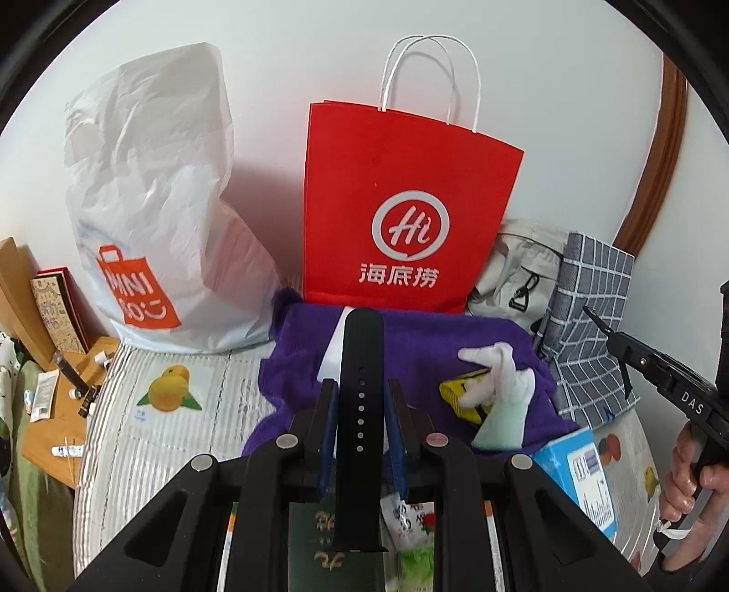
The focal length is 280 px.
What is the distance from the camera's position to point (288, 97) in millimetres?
259

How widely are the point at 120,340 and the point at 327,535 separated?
0.372 meters

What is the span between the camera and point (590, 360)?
39.3 centimetres

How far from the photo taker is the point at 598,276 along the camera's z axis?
0.309 metres

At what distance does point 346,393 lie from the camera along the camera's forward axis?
11.7 centimetres

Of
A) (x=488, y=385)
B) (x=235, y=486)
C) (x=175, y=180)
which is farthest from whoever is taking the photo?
(x=488, y=385)

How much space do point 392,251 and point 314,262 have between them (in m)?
0.090

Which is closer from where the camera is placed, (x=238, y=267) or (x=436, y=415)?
(x=238, y=267)

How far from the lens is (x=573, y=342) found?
13.88 inches

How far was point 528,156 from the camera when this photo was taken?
0.335m

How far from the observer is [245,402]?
0.918ft

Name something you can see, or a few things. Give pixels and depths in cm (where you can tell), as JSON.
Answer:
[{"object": "red paper bag", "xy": [410, 210], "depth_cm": 27.0}, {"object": "wooden side table", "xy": [59, 410]}, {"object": "white wall", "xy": [319, 55]}, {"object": "crumpled white plastic bag", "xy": [151, 205], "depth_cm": 15.3}]

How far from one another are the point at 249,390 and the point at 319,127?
0.279 m

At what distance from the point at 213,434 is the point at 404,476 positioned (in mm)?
255

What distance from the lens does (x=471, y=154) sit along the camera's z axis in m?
0.229

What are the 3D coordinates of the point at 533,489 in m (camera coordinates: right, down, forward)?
(0.043, 0.043, 0.050)

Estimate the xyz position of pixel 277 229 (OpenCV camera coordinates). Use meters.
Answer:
(-0.121, -0.129, 0.388)

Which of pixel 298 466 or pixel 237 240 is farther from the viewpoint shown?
pixel 237 240
